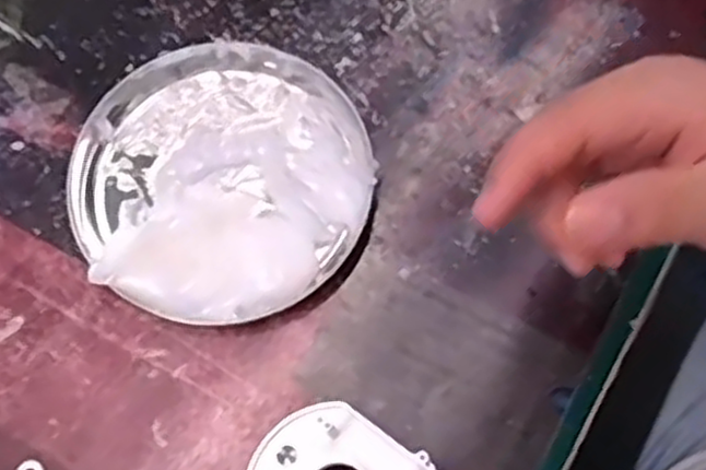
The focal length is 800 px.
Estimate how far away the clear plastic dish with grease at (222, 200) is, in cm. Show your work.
Endpoints: (66, 183), (376, 183)
True span ~ 13.4 cm
Span in pixels = 376 - 66 = 310 px
Depth = focal length * true span / span in pixels = 800 * 13.4 / 310 = 34.6 cm
